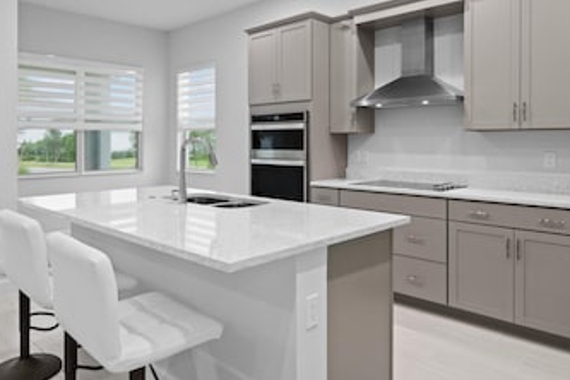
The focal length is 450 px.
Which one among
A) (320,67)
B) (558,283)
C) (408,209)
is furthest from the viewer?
(320,67)

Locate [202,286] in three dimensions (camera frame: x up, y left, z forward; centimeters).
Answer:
(-42, 38, 203)

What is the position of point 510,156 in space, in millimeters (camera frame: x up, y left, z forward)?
(284, -1723, 3696)

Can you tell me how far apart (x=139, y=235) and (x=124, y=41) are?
4.92 meters

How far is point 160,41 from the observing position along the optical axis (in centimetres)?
623

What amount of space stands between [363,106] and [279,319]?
2925 mm

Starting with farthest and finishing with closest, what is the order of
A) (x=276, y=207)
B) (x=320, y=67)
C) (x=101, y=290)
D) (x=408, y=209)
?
(x=320, y=67) > (x=408, y=209) > (x=276, y=207) > (x=101, y=290)

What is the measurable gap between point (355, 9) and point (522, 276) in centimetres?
253

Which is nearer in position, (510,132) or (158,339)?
(158,339)

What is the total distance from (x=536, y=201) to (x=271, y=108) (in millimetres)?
2469

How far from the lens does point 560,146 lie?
137 inches

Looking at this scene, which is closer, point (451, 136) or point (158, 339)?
point (158, 339)

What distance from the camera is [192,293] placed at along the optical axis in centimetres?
209

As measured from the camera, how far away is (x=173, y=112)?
20.7ft

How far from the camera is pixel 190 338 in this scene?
164 centimetres

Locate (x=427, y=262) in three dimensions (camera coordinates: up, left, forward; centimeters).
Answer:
(-51, -103, 355)

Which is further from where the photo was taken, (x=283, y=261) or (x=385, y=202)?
(x=385, y=202)

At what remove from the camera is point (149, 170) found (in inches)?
246

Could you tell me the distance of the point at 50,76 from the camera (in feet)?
16.9

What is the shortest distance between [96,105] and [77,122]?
0.35m

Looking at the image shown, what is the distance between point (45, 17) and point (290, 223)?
4.71m

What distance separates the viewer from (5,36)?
3.34 metres

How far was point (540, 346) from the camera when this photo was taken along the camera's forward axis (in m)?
3.13
